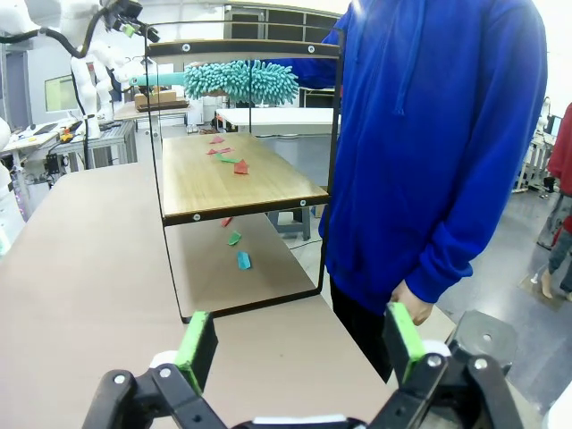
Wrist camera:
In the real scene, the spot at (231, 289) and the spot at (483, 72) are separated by 0.47 metres, point to point.
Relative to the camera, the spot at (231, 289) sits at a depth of 0.48 metres.
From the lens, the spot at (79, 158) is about 2.17 metres away.
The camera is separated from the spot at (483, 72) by 0.31 metres.
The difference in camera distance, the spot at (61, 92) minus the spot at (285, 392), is 2.12 metres.
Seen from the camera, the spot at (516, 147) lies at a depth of 0.31 metres.
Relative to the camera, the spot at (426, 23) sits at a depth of 0.32 metres.
